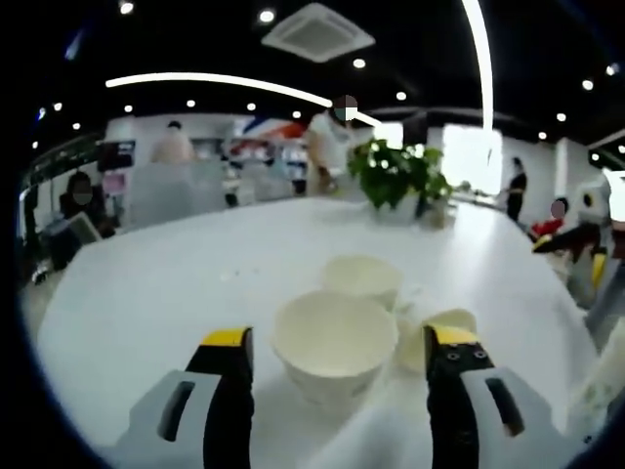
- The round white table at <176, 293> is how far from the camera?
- about 244 mm
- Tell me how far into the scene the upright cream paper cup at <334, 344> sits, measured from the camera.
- about 105 mm
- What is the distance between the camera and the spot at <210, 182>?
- about 790 mm
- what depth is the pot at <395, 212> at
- about 706 mm
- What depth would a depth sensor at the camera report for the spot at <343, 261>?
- about 201 mm
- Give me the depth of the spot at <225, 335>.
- about 94 mm
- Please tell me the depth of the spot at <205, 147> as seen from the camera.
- about 3803 mm
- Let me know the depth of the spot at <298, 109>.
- about 5271 mm
